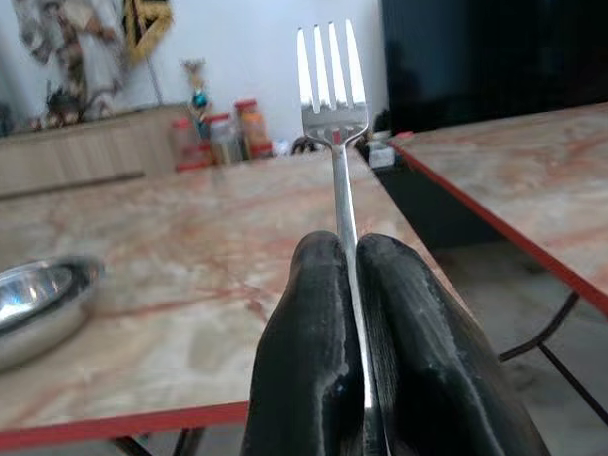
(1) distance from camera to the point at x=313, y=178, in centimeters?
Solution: 82.2 centimeters
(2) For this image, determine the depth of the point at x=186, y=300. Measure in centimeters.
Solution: 42.0 centimeters
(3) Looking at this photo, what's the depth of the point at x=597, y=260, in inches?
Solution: 14.1 inches
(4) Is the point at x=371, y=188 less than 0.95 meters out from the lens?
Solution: Yes
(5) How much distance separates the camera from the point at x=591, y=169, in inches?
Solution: 22.9 inches
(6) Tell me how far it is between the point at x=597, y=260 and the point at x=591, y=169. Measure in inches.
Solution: 11.6 inches
